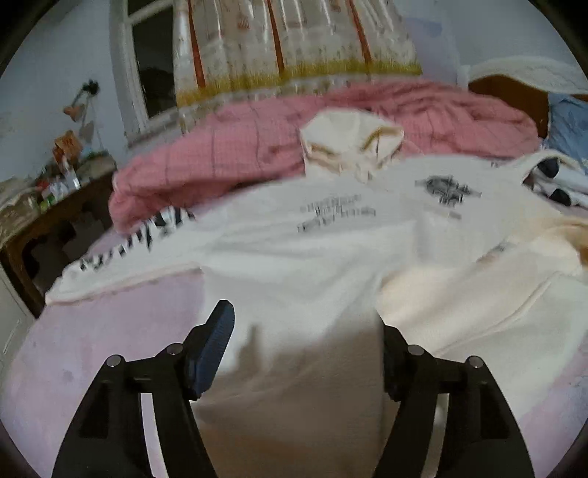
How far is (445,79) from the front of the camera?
3.037ft

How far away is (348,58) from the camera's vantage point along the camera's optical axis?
81.4 cm

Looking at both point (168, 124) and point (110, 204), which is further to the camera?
point (168, 124)

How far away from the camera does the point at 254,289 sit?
0.217 m

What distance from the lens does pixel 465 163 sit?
0.409 m

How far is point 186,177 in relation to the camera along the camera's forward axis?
0.462 meters

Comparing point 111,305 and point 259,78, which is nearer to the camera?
point 111,305

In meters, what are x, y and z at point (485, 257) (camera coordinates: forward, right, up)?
(0.176, 0.207, -0.013)

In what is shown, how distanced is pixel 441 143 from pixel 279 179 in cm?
48.2

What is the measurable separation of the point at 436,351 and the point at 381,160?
18.32 inches

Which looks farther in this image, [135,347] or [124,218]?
[124,218]

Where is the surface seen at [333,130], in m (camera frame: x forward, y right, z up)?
(0.550, 0.112, 0.310)

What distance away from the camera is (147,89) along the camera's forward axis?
1.002 metres

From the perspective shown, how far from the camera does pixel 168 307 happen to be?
8.93 inches

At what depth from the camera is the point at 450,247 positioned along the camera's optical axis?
0.686 feet

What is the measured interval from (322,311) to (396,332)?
9.6cm

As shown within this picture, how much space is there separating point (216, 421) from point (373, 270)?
0.189 m
